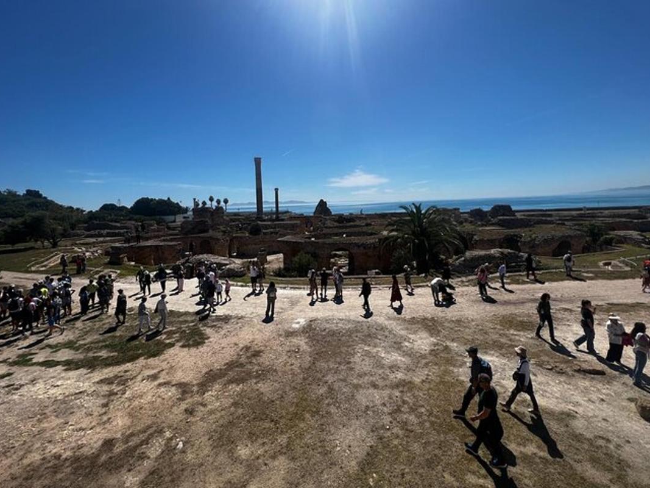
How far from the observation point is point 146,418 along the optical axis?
668cm

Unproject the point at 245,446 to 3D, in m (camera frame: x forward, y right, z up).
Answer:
(5.80, -1.30, -3.31)

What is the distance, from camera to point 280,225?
46.6 metres

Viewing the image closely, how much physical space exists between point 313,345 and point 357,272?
14.8m

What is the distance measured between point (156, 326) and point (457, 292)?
11.4m

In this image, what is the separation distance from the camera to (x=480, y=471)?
16.9 feet

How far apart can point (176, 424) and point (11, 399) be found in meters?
4.55

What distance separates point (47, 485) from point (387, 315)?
361 inches

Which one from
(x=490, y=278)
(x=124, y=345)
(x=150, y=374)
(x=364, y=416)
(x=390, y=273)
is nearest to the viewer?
(x=364, y=416)

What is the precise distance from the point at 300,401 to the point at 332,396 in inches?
25.0

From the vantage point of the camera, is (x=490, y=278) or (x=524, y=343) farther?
(x=490, y=278)

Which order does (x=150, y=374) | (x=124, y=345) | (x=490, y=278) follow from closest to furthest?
(x=150, y=374), (x=124, y=345), (x=490, y=278)

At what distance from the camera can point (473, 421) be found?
5.88 metres

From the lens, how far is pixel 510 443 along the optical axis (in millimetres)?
5747

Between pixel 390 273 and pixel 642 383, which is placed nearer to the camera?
pixel 642 383

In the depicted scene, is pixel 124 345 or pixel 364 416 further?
pixel 124 345

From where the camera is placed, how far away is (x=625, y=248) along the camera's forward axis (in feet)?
87.7

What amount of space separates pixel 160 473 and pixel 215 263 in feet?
50.4

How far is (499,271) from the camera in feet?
50.0

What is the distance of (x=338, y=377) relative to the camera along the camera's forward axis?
7801mm

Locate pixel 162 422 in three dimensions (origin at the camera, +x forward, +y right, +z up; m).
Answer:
(6.53, -3.01, -3.30)

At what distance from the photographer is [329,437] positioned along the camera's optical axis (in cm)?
594

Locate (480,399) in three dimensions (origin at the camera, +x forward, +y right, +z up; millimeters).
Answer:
(5498, 2410, -2411)
